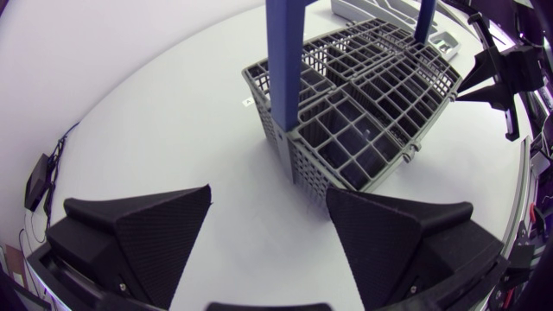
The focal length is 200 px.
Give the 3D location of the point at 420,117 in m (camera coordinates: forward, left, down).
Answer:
(0.130, -0.130, -0.020)

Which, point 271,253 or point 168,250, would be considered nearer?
point 168,250

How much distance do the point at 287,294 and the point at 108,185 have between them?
1.165ft

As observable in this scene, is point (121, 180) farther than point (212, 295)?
Yes

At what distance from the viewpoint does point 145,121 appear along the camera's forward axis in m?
0.34

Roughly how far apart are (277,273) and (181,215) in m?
0.17

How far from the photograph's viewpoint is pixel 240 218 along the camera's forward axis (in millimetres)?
223

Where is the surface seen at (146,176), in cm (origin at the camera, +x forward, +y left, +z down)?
(27.3, 20.0, 5.9)

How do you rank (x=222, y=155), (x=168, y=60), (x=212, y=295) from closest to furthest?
(x=212, y=295), (x=222, y=155), (x=168, y=60)

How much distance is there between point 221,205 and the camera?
23.5 centimetres

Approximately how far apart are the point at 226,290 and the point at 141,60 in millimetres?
609

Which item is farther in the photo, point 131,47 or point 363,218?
point 131,47

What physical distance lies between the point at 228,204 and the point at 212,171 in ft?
0.17

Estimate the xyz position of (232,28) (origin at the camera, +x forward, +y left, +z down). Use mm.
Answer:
(479, 102, -317)

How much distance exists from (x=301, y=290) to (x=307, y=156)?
0.516ft

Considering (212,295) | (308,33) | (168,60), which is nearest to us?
(212,295)

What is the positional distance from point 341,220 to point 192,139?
0.27 m

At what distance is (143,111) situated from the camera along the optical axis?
1.178 feet

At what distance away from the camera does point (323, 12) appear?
1.533 ft

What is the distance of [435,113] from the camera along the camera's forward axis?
12.7cm

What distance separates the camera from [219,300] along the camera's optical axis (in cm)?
17.0

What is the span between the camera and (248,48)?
0.40m

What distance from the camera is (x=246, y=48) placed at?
40.5 centimetres
